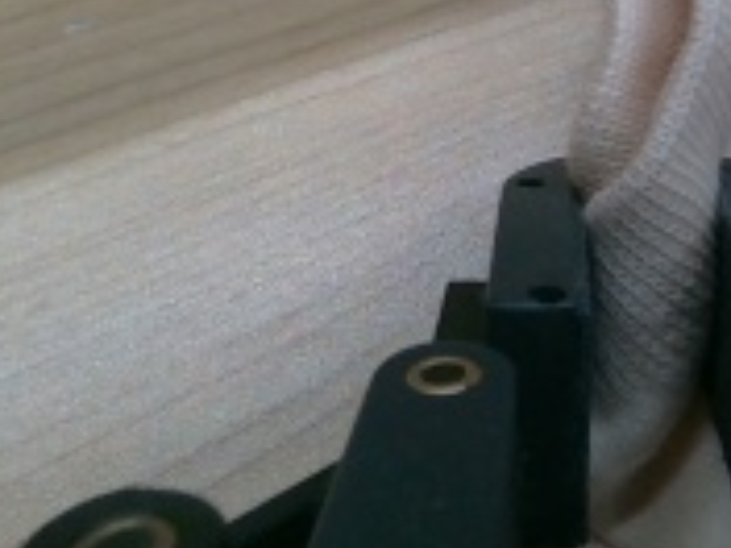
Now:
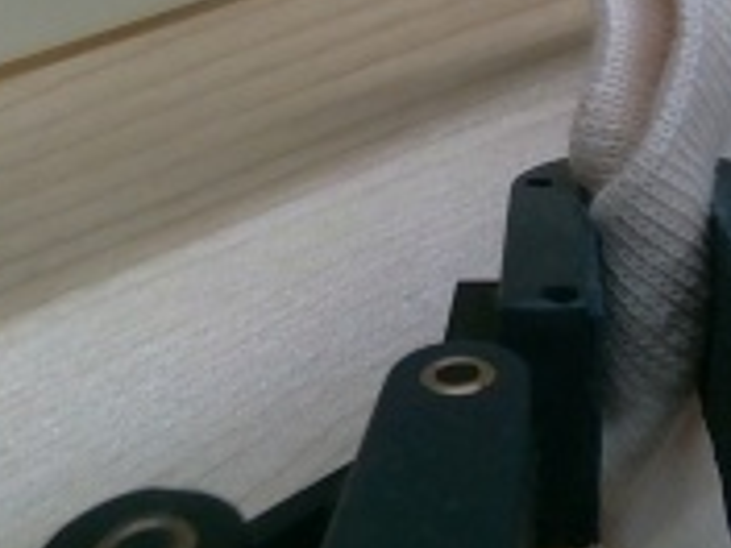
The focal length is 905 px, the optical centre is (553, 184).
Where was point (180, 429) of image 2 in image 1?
[306, 270]
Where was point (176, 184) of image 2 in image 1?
[301, 13]
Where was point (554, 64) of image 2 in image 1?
out of view
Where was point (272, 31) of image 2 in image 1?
out of view
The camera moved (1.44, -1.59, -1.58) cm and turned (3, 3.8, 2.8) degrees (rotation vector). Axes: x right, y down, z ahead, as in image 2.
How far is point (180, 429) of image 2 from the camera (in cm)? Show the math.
Same point in image 1: (306, 270)
Lens distortion: small
Without the rotation = (306, 270) rotated by (-3, -3.8, -2.8) degrees = (244, 334)
Parallax in y = 334 - 429 = -95 px
Pixels from centre = 334 - 184 = 150 px
Depth = (focal length * move down - pixels from centre * move ahead) / parallax = (905 * (-1.59) - 150 * (-1.58)) / (-95) = (-1438.95 - (-237)) / (-95) = -1201.95 / (-95) = 12.7 cm
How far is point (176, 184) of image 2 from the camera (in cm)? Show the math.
Same point in image 1: (301, 13)
Lens distortion: small
Without the rotation = (301, 13) rotated by (-3, -3.8, -2.8) degrees = (230, 73)
Parallax in y = 73 - 184 = -111 px
Pixels from centre = 73 - 184 = -111 px
Depth = (focal length * move down - pixels from centre * move ahead) / parallax = (905 * (-1.59) - (-111) * (-1.58)) / (-111) = (-1438.95 - 175.38) / (-111) = -1614.33 / (-111) = 14.5 cm
